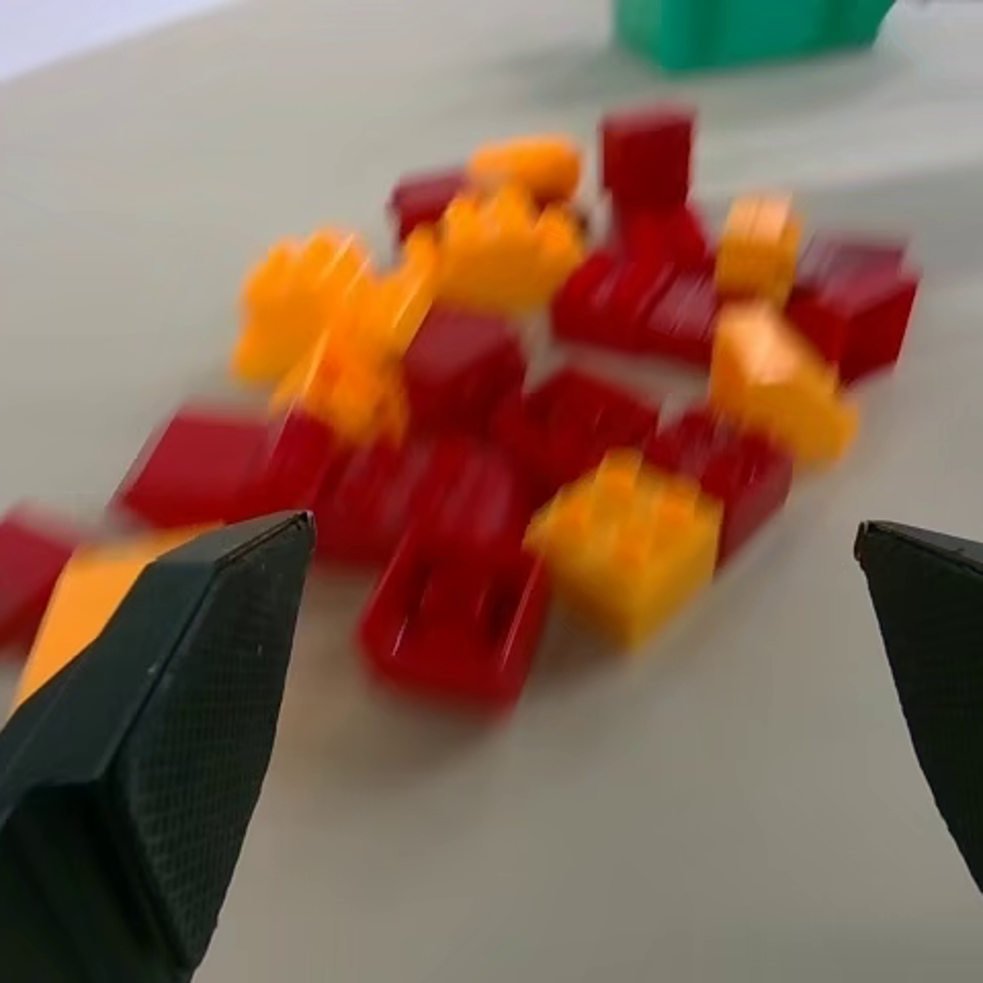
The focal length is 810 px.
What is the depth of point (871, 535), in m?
0.101
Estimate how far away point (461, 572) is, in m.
0.170
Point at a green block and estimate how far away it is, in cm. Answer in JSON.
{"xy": [687, 35], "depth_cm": 46.2}
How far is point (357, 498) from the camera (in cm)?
18.3
